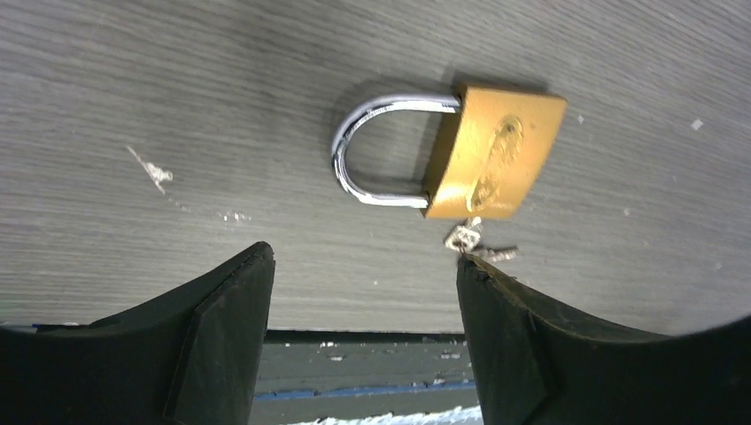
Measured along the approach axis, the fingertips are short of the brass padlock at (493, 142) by 0.048 m.
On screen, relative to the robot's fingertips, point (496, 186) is higher.
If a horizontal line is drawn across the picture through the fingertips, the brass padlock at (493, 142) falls above it.
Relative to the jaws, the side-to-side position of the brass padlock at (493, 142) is 0.054 m to the right.
